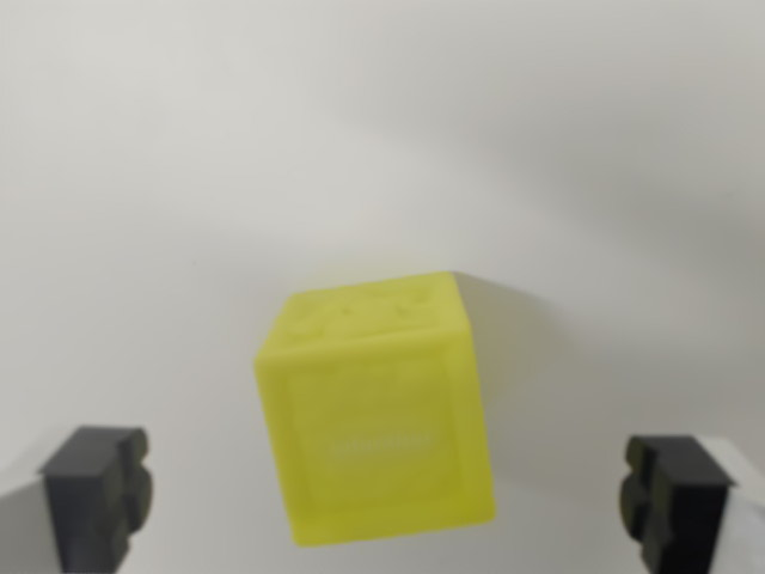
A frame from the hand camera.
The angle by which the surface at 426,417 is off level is 3°.
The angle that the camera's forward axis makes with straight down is 15°.
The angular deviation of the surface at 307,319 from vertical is 3°.
